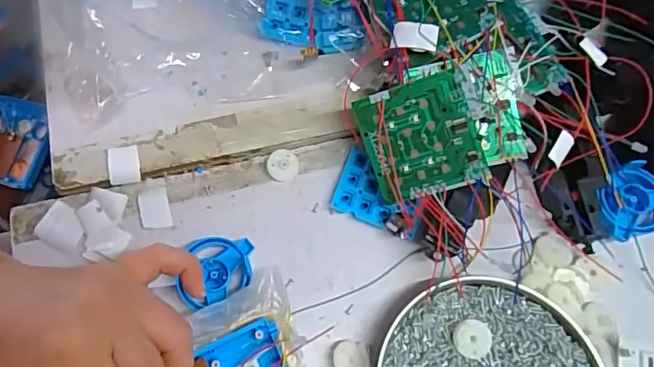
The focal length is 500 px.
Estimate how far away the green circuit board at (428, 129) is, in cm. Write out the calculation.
Endpoints: (400, 84), (438, 192)
True size ≈ 7.4 cm
Size in the image = √((438 − 400)² + (192 − 84)²) = 114 px
Depth = focal length × true size ÷ size in the image = 500 × 7.4 ÷ 114 = 32.5 cm
